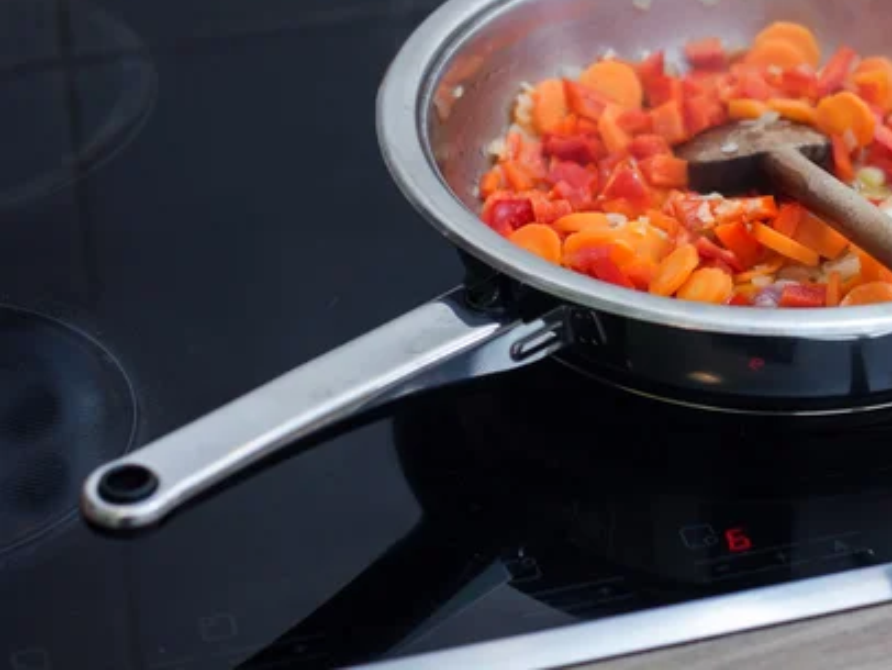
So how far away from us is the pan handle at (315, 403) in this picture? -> Estimated at 67.5 cm.
